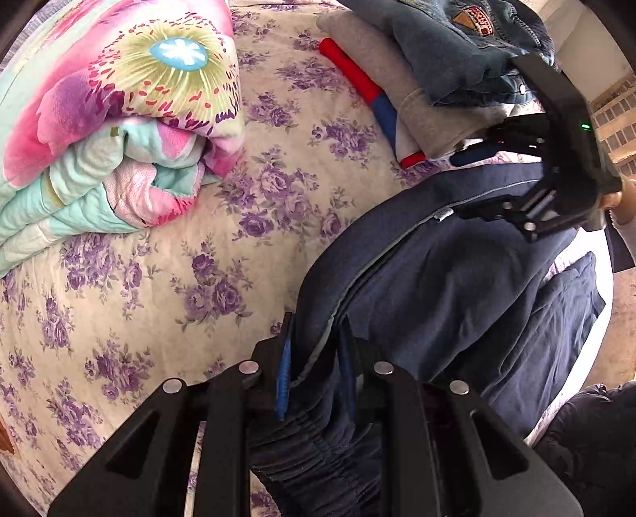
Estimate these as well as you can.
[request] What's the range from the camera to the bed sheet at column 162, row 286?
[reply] 14.9 centimeters
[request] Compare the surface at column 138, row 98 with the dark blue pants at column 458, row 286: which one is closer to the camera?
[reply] the surface at column 138, row 98
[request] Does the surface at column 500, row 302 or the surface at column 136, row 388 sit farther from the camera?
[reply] the surface at column 500, row 302
